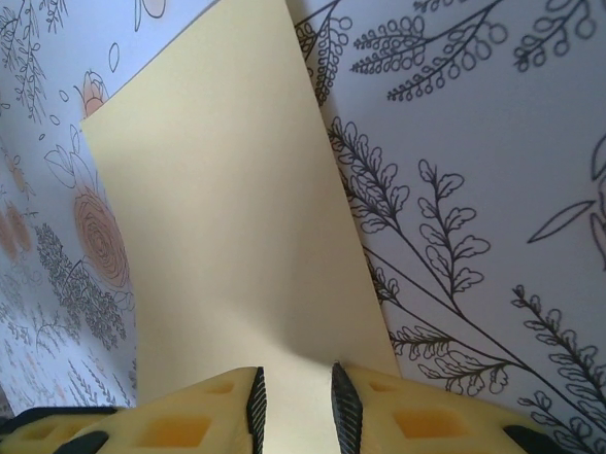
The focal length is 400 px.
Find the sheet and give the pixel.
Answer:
(236, 242)

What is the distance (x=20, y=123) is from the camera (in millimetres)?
169

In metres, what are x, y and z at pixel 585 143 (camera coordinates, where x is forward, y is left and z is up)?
(0.050, -0.035, 0.010)

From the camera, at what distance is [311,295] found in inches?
3.49

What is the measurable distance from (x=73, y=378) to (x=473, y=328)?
0.273 metres

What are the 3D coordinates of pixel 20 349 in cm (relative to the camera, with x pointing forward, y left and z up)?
(34.9, 25.0, -10.8)

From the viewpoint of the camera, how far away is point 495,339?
0.066 m

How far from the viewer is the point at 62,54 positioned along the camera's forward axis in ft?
0.414

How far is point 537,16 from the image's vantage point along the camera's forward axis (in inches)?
1.92

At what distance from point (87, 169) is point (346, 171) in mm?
110

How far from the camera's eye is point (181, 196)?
0.108 m

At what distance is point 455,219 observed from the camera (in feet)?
0.208

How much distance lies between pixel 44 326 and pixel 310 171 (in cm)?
26.3

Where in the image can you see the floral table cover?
[482, 189]

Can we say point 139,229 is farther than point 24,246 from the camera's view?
No

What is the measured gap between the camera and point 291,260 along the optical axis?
0.292ft

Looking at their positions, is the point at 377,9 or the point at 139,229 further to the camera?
the point at 139,229

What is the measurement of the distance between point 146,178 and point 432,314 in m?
0.087

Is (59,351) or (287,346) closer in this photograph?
(287,346)
